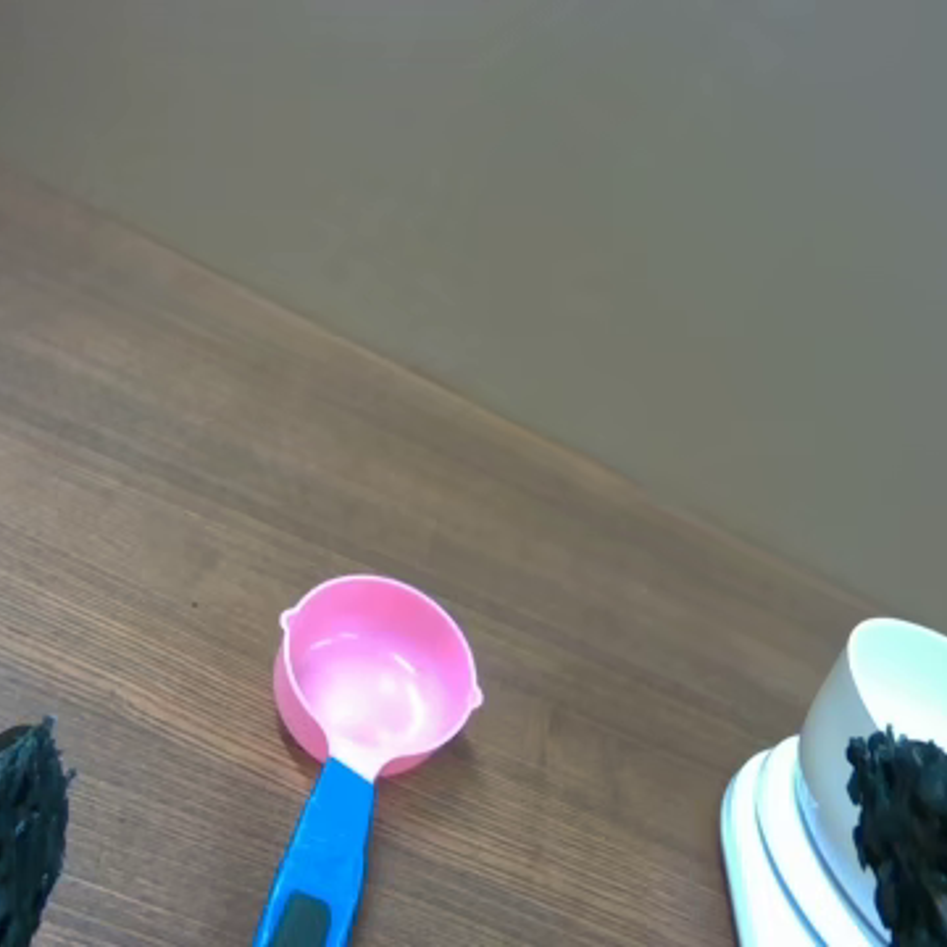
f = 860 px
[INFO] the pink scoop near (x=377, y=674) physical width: 7.4 cm
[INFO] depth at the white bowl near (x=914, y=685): 38.2 cm
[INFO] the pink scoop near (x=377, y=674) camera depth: 33.5 cm
